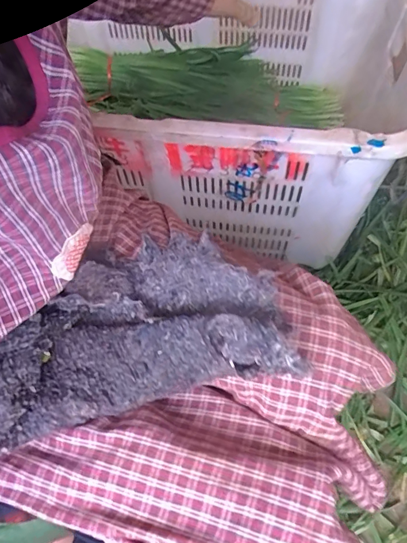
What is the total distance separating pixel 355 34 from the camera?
76.3 centimetres

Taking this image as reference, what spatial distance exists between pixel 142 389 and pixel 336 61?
0.768 metres

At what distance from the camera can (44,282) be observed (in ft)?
1.040

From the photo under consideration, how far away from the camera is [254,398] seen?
1.050 feet

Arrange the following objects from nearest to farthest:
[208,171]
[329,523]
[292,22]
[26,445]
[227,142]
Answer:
1. [329,523]
2. [26,445]
3. [227,142]
4. [208,171]
5. [292,22]

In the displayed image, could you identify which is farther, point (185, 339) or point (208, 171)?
point (208, 171)

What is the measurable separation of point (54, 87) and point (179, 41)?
2.380 feet

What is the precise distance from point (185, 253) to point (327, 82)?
0.705m

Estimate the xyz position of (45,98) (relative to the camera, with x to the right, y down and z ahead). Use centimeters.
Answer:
(-8.8, -9.7, 24.1)

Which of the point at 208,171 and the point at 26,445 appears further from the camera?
the point at 208,171

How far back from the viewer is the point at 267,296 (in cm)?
30.2

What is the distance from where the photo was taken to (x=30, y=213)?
0.813ft

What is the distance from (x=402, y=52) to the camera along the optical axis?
0.610 metres

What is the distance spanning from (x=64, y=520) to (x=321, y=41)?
2.775 ft

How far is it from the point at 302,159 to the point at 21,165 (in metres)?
0.400

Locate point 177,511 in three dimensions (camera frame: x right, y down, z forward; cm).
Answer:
(-1.6, 15.3, 27.6)

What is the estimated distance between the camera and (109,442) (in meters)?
0.298

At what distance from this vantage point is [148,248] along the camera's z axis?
0.354 meters

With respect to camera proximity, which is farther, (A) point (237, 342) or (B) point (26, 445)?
(B) point (26, 445)

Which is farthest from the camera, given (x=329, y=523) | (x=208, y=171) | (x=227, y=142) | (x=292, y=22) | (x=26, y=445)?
(x=292, y=22)

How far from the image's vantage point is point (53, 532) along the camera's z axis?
1.631 feet

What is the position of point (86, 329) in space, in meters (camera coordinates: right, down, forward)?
(-0.089, 0.044, 0.327)

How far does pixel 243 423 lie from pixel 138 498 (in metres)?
0.087
